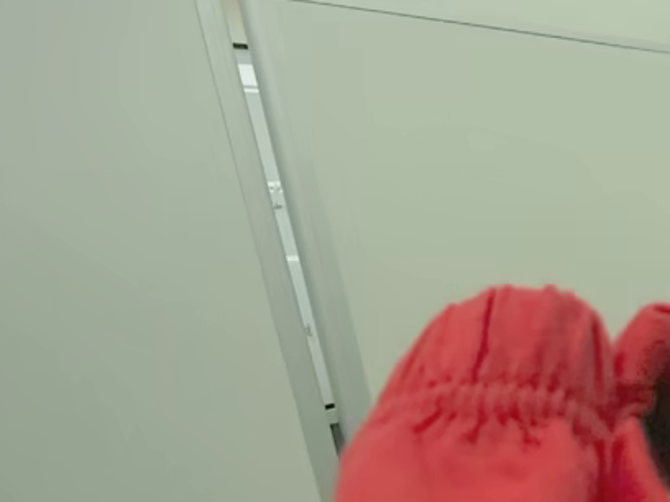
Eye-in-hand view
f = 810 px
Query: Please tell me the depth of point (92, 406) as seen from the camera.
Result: 31.0 inches.
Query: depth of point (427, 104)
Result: 41.8 inches.
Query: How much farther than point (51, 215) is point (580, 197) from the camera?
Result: That's about 11.7 inches.
